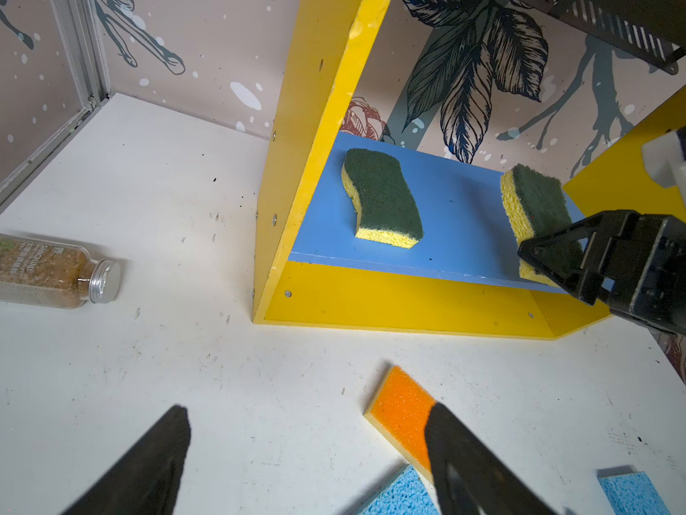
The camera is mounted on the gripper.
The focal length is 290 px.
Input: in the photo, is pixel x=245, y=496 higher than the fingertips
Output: no
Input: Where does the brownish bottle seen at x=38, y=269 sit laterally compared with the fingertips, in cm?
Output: left by 24.8
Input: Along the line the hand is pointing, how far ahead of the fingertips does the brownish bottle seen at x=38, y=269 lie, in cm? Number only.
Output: 17.8
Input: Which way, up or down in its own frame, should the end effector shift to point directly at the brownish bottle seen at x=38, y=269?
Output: down
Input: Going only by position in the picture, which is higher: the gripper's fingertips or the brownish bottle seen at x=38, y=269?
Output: the brownish bottle seen at x=38, y=269
